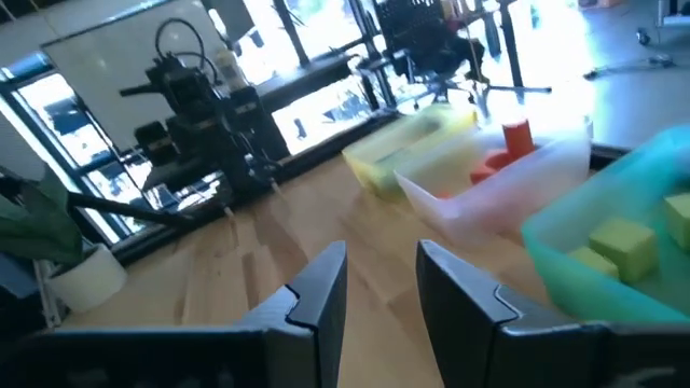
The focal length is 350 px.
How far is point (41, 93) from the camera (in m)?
2.404
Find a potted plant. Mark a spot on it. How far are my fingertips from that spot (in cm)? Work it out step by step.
Where the fingertips would meet: at (385, 253), depth: about 10.9 cm
Potted plant: at (65, 248), depth: about 55.4 cm
Forward = object depth - fingertip depth = 55.4 - 10.9 = 44.5 cm
Right of the fingertips: about -47.1 cm
Down from the fingertips: about 6.8 cm
Distance = sqrt(forward^2 + right^2 + down^2) = sqrt(44.5^2 + (-47.1)^2 + 6.8^2) = 65.2 cm
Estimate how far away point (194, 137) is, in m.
0.527
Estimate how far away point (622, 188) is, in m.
0.280
